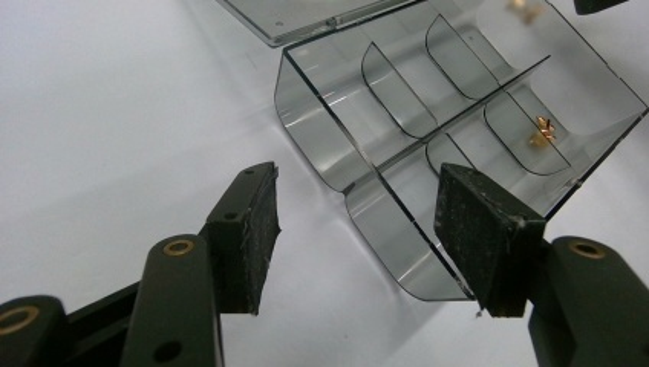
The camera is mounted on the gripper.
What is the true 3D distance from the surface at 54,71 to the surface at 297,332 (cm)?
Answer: About 16 centimeters, straight-line.
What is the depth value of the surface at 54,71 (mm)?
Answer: It's about 154 millimeters away.
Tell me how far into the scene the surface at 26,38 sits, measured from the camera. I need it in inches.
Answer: 6 inches, roughly.
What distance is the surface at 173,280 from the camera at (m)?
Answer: Maybe 0.06 meters.
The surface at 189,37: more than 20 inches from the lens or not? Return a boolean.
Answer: false
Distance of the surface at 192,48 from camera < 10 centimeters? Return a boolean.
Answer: false
